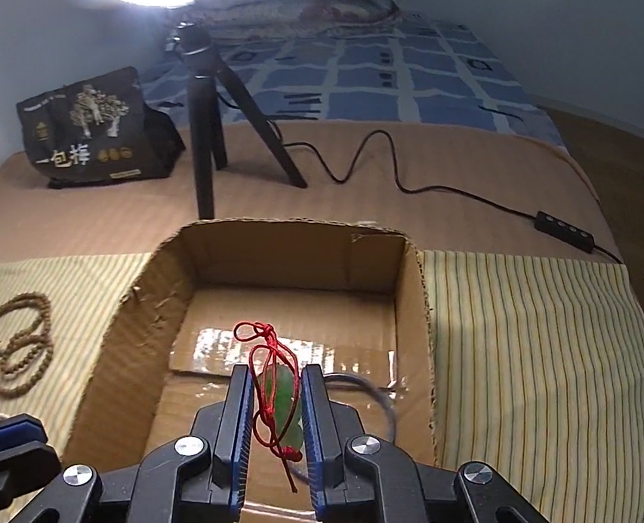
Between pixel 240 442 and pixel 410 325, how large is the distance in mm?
146

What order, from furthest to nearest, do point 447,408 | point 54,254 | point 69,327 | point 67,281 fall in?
1. point 54,254
2. point 67,281
3. point 69,327
4. point 447,408

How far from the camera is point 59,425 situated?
19.9 cm

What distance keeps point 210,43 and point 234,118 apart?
27.8 cm

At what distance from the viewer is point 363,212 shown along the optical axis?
1.122 ft

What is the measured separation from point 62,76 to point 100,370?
868mm

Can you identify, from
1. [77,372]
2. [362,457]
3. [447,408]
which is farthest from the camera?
[77,372]

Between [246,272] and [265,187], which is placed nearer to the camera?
[246,272]

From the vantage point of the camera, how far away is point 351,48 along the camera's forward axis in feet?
2.582

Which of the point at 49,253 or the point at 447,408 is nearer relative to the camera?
the point at 447,408

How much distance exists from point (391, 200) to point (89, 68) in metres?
0.904

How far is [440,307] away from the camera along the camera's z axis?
0.255m

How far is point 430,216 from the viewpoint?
330mm

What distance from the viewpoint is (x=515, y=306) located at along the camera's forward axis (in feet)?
0.817

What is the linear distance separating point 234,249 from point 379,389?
135 mm

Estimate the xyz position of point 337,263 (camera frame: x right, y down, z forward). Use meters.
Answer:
(0.010, 0.001, 0.248)

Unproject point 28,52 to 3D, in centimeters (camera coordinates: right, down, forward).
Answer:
(-63.2, -49.0, 52.3)

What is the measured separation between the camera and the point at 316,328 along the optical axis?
0.242 meters

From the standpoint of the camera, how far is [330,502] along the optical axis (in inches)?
2.46

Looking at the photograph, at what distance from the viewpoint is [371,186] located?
368mm

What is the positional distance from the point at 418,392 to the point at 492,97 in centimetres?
59.4

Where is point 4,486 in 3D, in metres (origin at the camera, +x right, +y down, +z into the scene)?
(-0.086, 0.063, 0.058)

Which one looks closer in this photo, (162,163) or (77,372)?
(77,372)
